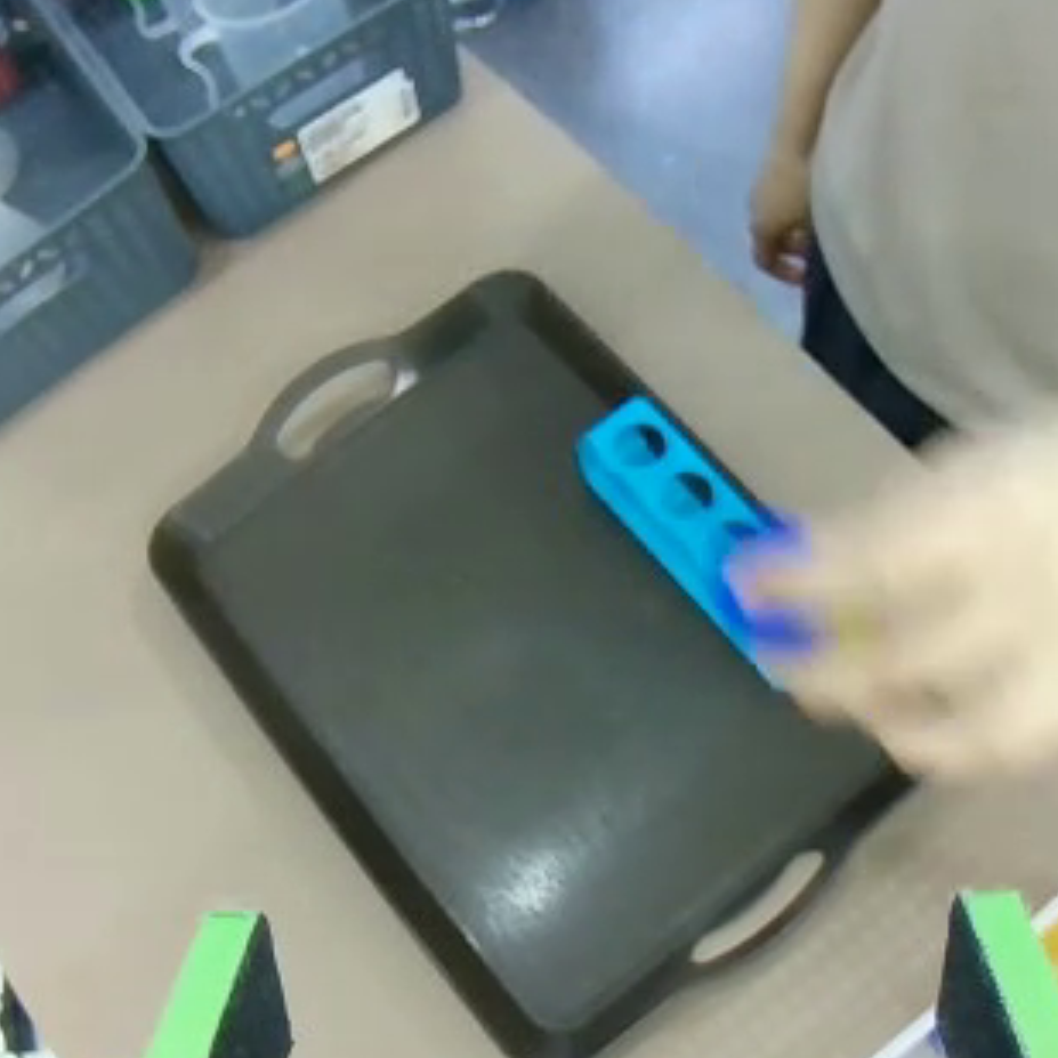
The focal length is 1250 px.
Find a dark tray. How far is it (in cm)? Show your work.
Position in the image: (559, 768)
Edge pixels: (325, 807), (659, 566)
Size in pixels = sqrt((659 - 325)^2 + (807 - 566)^2) = 412 px
True size: about 22.3 cm
Distance = focal length * true size / size in pixels = 1250 * 22.3 / 412 = 67.7 cm
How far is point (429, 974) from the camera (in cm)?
62.5
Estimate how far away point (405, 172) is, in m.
0.81
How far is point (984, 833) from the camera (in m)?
0.62
